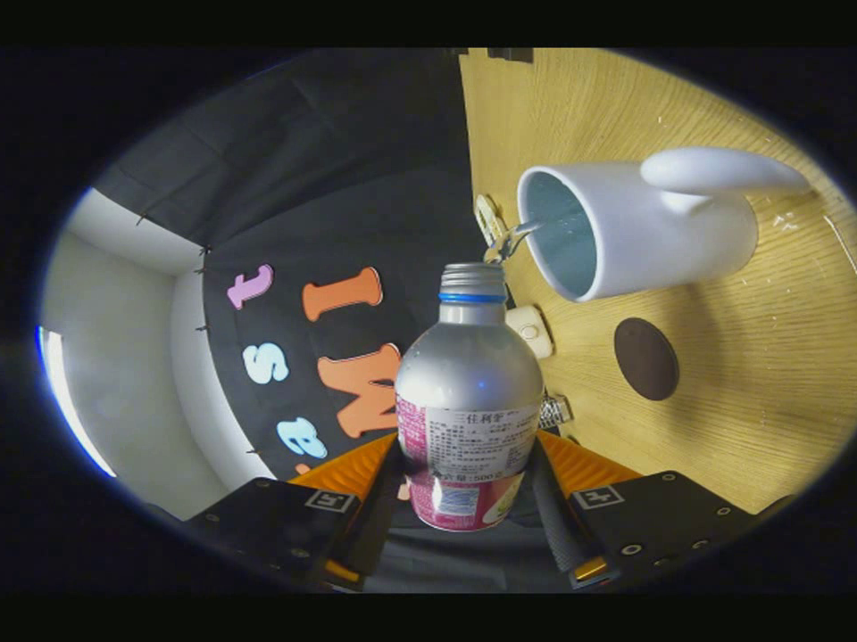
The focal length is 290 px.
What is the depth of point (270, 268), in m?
1.02
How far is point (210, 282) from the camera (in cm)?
104.1
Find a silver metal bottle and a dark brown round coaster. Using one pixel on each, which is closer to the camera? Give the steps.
Silver metal bottle: pixel (470, 377), depth ≈ 10.2 cm
Dark brown round coaster: pixel (644, 353), depth ≈ 24.4 cm
Comparison: 10.2 < 24.4
Answer: silver metal bottle
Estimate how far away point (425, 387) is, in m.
0.11
